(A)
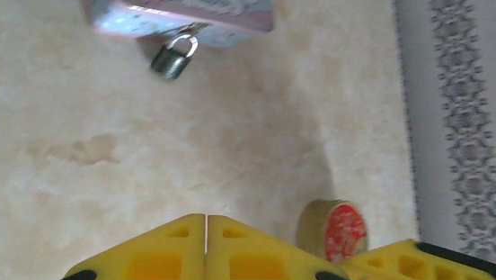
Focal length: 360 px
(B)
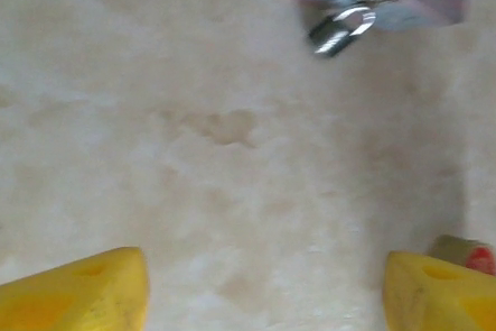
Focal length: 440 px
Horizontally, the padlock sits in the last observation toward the right.
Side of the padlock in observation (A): left.
